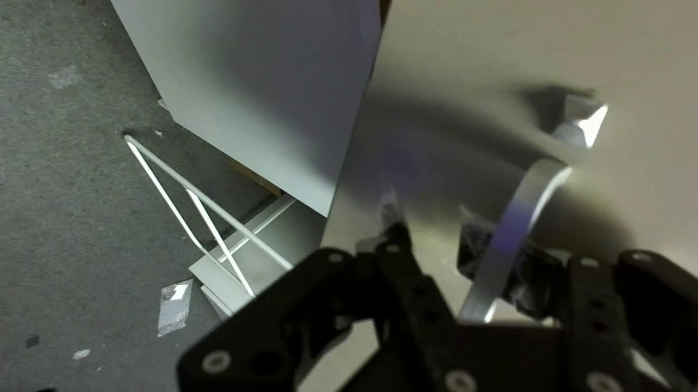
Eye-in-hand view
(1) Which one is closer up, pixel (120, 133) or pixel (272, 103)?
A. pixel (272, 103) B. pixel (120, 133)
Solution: A. pixel (272, 103)
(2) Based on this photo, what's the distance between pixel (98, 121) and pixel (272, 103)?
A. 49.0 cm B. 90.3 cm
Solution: A. 49.0 cm
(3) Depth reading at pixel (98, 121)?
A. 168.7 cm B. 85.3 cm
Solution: B. 85.3 cm
